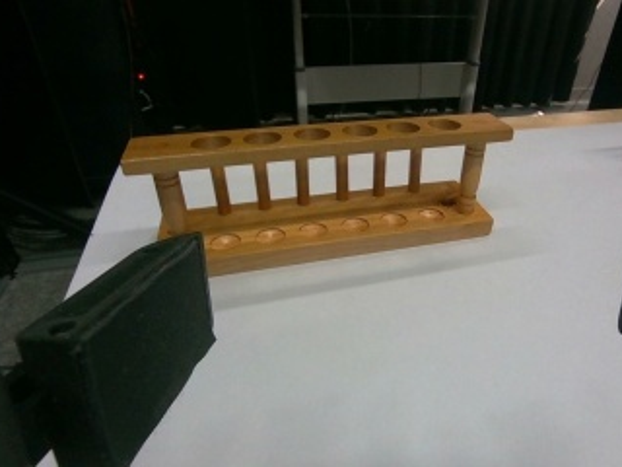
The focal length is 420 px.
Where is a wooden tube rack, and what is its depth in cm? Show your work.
Position in the image: (271, 232)
Edge pixels: (161, 206), (479, 183)
Size in pixels = √((479 − 161)² + (206 − 183)²) = 319 px
Actual size ≈ 21.5 cm
Depth = focal length × actual size ÷ size in pixels = 420 × 21.5 ÷ 319 = 28.3 cm
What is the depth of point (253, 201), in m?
0.360
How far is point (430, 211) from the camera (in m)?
0.329
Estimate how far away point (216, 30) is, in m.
1.527
